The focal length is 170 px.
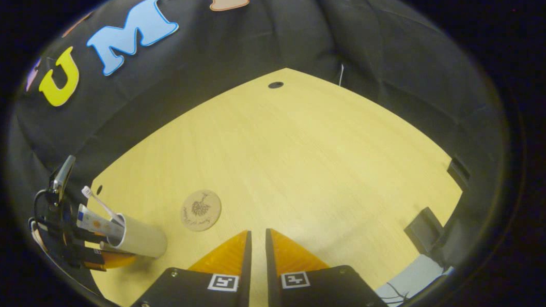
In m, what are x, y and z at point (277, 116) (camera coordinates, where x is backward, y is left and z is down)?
(-0.417, -0.014, -0.107)

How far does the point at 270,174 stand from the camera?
11.52 inches

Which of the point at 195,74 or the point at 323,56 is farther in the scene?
the point at 323,56

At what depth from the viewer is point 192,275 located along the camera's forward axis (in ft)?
0.19

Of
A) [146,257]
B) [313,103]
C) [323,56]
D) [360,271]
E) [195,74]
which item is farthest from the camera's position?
[323,56]

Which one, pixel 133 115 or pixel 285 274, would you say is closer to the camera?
pixel 285 274

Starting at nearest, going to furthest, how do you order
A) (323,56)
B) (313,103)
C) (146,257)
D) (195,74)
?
(146,257), (313,103), (195,74), (323,56)

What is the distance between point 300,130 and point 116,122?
0.69 meters

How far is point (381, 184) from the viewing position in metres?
0.23

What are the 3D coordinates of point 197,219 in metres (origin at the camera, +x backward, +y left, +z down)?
(-0.245, 0.126, 0.124)

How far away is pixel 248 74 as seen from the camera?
61.1 cm

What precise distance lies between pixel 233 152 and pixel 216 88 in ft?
1.30

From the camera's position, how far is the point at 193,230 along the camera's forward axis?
9.09 inches

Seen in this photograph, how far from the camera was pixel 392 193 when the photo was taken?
0.699 ft

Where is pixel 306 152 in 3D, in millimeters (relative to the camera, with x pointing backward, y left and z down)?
(-311, -62, -3)

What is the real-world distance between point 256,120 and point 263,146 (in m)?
0.11

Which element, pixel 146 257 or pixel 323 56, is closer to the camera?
pixel 146 257

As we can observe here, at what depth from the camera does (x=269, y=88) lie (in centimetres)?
54.9

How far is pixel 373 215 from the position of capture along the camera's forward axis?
199 millimetres

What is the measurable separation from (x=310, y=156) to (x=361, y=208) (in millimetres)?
137

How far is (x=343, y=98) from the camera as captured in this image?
0.41m

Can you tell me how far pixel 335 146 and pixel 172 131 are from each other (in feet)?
1.71

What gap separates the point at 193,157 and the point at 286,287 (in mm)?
385
